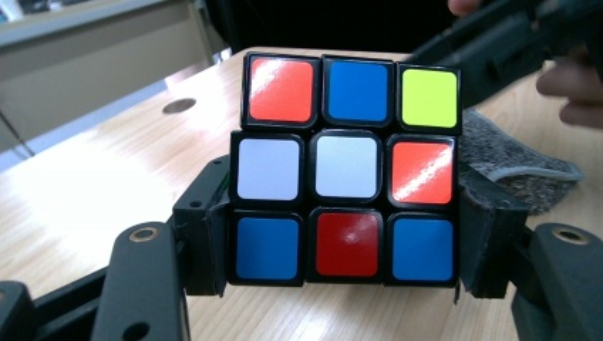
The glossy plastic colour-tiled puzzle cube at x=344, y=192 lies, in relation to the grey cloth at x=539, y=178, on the left side of it in the image.
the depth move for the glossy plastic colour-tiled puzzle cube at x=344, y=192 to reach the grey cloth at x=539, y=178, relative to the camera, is farther
